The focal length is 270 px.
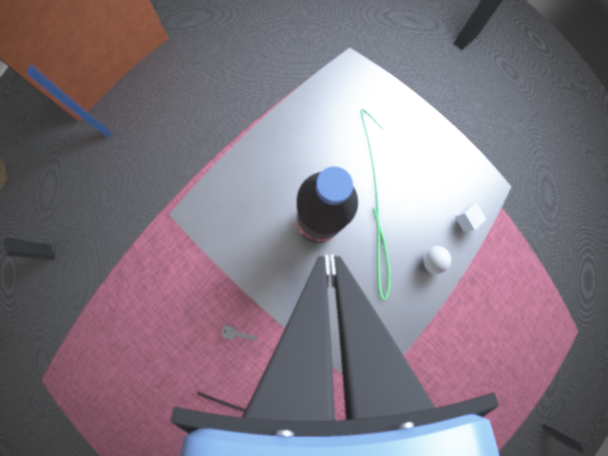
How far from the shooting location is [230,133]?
1.293m

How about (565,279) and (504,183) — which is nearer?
(504,183)

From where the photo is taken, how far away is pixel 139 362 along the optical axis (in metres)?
0.358

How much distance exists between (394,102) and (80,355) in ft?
2.556

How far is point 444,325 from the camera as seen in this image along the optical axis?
0.379m

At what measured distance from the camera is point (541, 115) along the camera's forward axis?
1403mm

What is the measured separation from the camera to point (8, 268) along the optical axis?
44.59 inches

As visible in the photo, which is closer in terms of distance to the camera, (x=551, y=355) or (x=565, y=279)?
(x=551, y=355)

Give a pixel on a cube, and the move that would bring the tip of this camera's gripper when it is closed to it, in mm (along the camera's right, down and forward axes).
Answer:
[470, 218], offset (255, -34, 234)

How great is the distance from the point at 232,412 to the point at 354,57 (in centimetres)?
68.1

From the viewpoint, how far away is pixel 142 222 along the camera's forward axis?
1.215 metres

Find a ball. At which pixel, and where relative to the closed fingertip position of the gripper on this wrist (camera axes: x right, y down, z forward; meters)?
[437, 260], offset (0.181, 0.030, 0.215)

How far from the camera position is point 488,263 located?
396 millimetres

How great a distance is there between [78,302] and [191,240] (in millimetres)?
1432

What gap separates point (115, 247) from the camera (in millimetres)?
1191

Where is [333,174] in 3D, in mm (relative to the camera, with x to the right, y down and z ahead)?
(25, -44, 216)

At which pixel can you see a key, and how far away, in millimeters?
(234, 333), 369 millimeters

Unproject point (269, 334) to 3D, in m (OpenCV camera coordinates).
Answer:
(-0.052, 0.159, 0.374)

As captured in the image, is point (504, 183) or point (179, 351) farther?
point (504, 183)

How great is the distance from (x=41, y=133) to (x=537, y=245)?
3682 millimetres

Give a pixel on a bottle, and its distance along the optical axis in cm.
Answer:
(322,212), 24.3 cm
